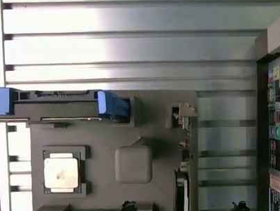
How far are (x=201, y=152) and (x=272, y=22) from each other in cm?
19.5

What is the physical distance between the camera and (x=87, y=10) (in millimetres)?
383

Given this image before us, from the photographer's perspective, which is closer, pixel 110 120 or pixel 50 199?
pixel 110 120

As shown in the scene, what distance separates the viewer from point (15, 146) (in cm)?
38.2

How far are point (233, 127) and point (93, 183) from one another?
0.20 m

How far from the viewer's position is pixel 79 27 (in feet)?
1.26

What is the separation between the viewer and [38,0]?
0.39m

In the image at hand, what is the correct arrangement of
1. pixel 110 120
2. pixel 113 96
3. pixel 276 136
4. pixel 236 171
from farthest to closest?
pixel 236 171, pixel 276 136, pixel 110 120, pixel 113 96

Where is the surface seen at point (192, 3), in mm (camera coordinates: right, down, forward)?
(70, -133, 369)

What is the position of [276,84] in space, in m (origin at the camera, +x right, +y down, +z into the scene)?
(0.161, -0.025, 0.310)

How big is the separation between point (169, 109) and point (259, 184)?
153mm

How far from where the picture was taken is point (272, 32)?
0.949 feet

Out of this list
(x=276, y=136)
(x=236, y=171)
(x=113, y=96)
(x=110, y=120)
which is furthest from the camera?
(x=236, y=171)

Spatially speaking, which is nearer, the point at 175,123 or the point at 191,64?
the point at 175,123

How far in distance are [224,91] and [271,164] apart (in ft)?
0.36

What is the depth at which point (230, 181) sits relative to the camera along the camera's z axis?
351 millimetres

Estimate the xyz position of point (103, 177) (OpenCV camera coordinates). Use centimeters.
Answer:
(-4.7, 9.3, 36.0)

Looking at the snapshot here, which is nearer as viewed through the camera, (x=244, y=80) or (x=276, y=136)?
(x=276, y=136)

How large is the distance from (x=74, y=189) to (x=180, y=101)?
0.17 metres

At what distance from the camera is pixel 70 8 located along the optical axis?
386 millimetres

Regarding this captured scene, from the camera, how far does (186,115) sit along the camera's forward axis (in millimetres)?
237

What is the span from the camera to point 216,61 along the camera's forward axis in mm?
362

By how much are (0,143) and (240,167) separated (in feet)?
1.06
